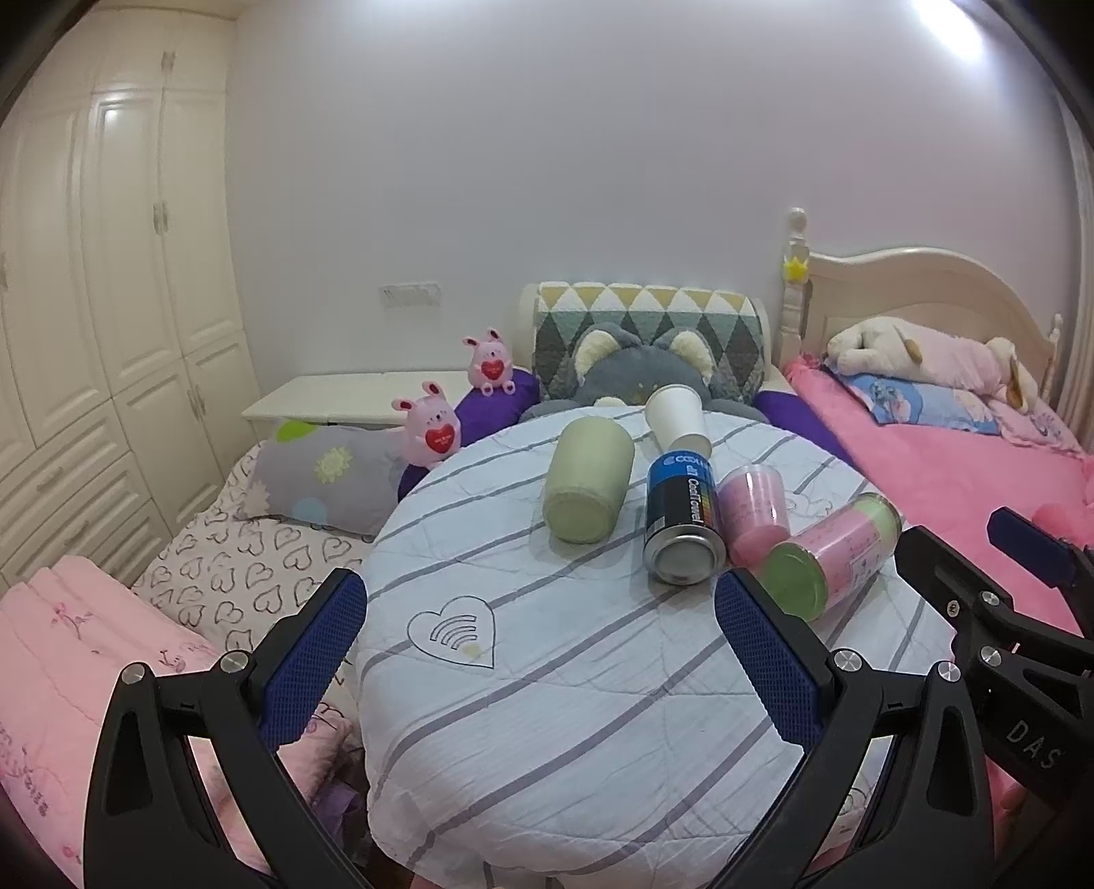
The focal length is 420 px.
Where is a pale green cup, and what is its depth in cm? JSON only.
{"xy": [589, 489], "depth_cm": 33.5}
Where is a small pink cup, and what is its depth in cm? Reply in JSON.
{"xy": [753, 510], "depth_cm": 30.7}
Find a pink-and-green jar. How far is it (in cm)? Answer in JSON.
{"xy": [831, 558], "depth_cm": 23.2}
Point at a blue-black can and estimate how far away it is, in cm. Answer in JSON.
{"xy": [681, 520], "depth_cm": 28.9}
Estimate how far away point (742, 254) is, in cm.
109.2
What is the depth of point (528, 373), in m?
1.172
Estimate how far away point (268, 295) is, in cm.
148.2
